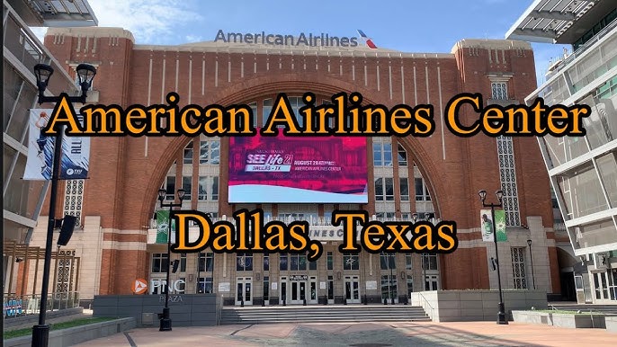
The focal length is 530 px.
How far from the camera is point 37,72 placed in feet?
39.5

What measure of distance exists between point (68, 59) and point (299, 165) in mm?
23308

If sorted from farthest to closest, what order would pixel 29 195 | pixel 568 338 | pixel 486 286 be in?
pixel 486 286 > pixel 29 195 > pixel 568 338

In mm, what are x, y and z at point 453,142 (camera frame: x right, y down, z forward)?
(14089, -3010, 51562)

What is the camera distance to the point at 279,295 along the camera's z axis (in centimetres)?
4894

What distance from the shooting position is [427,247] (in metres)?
8.97

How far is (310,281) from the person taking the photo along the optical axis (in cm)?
4953

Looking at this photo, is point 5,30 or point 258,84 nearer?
point 5,30

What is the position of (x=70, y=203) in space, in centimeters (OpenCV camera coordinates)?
(-2096, 266, 4684)

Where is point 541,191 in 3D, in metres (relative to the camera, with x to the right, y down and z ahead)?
(21.86, 1.73, 49.78)

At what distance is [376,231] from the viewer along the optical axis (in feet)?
29.4

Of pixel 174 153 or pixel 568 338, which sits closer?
pixel 568 338

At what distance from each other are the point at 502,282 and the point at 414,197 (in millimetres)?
11086

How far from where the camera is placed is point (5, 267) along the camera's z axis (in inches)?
1174

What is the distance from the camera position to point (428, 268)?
166 feet

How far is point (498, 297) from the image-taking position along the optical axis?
105 feet

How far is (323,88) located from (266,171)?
1003 cm

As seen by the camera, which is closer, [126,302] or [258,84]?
[126,302]

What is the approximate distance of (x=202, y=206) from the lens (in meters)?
50.0

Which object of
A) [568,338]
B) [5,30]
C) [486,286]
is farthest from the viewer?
[486,286]

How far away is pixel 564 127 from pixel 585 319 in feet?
62.7

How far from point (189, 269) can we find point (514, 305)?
28439 millimetres

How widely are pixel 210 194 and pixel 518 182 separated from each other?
29.0 meters
